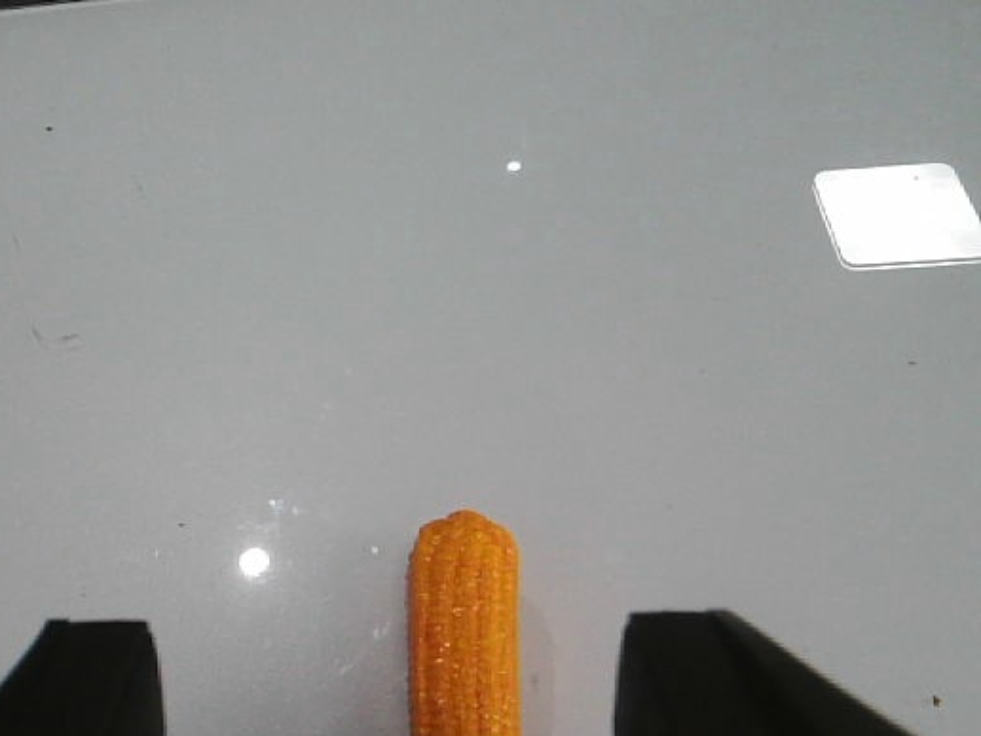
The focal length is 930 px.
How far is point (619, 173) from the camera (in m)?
0.570
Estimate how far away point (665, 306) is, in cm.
50.0
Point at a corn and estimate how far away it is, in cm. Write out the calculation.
Pixel: (463, 687)
Edge pixels: (410, 693), (518, 691)
Size in the image = √((518 − 410)² + (693 − 691)²) = 108 px
Actual size ≈ 4.0 cm
Distance from the camera = focal length × actual size / size in the image = 930 × 4.0 / 108 = 34.4 cm
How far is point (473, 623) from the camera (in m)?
0.357
